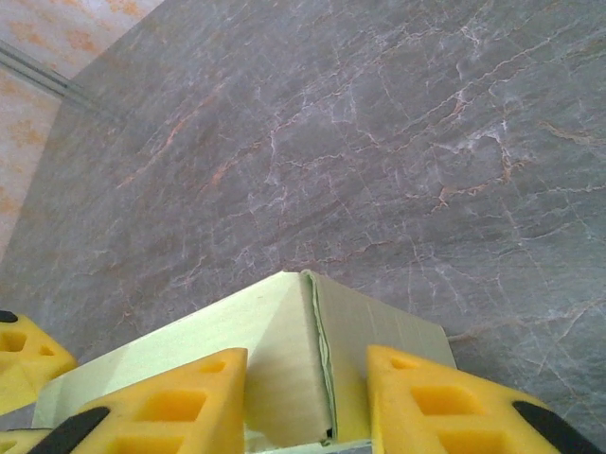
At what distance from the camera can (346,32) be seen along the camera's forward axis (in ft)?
0.896

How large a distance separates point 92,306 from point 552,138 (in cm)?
40.6

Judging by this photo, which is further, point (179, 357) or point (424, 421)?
point (179, 357)

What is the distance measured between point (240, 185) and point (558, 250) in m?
0.212

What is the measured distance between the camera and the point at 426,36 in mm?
226

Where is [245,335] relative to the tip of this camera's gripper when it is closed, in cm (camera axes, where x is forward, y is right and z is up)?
(0.5, -1.7, 0.6)

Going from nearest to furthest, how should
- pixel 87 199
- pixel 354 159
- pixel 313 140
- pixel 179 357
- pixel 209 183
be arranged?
pixel 179 357 < pixel 354 159 < pixel 313 140 < pixel 209 183 < pixel 87 199

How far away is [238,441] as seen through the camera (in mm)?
73

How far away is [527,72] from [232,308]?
180 mm

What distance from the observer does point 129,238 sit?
1.217 feet

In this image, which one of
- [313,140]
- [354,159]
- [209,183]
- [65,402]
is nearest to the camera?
[65,402]

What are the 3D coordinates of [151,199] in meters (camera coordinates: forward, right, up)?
(0.369, -0.155, 0.025)

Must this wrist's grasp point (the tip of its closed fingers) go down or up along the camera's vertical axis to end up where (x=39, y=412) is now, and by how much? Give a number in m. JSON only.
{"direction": "down", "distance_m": 0.046}

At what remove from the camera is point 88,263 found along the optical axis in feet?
1.346

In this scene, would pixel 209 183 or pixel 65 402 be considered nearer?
pixel 65 402

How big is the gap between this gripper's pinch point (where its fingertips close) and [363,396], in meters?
0.015

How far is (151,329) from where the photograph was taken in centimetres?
29.7

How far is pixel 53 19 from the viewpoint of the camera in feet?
1.985

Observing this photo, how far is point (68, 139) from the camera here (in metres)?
0.612

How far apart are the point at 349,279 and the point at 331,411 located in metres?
0.126

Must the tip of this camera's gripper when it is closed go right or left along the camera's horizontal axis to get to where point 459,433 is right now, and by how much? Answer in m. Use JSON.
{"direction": "right", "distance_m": 0.024}

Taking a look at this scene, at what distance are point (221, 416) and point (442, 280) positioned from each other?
13.6 centimetres

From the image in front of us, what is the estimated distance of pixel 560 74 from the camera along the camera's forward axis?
0.171 metres

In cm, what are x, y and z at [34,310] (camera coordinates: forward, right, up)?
(46.0, -34.2, -10.9)

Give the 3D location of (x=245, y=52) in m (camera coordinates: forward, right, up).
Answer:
(0.352, -0.058, 0.164)

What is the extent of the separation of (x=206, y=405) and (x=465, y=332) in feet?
0.424

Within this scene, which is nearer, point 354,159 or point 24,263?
point 354,159
